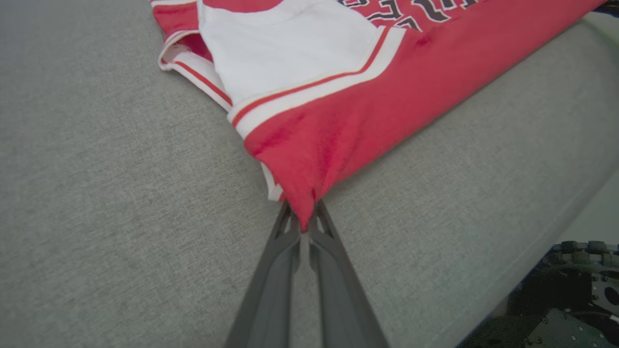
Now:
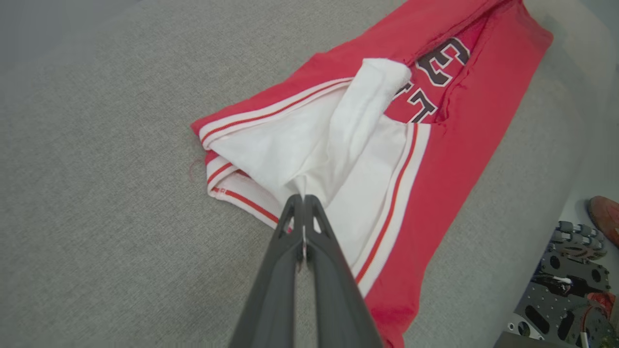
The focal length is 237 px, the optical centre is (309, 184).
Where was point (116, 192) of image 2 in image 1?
[137, 26]
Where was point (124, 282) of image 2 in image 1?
[105, 74]
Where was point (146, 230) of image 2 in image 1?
[143, 48]
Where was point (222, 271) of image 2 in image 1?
[185, 84]
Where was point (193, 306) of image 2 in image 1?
[146, 101]
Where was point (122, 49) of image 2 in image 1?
out of view
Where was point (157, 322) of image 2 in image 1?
[111, 105]
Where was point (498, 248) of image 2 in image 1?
[538, 171]
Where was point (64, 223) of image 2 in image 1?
[91, 38]
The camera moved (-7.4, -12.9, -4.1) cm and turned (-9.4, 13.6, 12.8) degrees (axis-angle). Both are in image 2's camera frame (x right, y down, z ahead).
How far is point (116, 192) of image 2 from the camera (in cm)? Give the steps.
Same point in image 1: (137, 26)
Lens distortion: too large to triangulate
Depth by eye ≈ 17.1 cm
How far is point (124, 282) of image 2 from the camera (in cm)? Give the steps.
Same point in image 1: (105, 74)
Lens distortion: too large to triangulate
Depth by eye ≈ 15.2 cm
